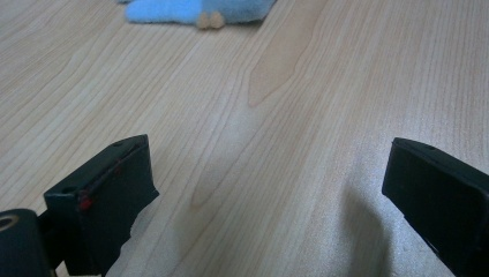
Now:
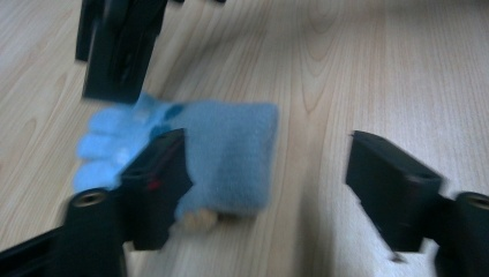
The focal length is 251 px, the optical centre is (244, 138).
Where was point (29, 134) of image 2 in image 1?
out of view
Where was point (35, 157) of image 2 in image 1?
out of view
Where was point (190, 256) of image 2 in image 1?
[197, 49]
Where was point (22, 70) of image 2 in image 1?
out of view
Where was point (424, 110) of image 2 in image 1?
out of view
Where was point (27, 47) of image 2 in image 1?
out of view
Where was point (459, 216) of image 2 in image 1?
on the gripper
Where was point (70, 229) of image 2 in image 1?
on the gripper
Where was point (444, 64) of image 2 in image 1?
out of view
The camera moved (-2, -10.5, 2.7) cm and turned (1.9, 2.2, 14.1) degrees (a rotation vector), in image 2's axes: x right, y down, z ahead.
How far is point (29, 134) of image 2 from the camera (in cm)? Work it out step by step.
In image 1: out of view, so can't triangulate
Depth ≈ 20.1 cm
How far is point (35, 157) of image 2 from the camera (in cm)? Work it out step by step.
In image 1: out of view, so can't triangulate
Depth ≈ 18.7 cm
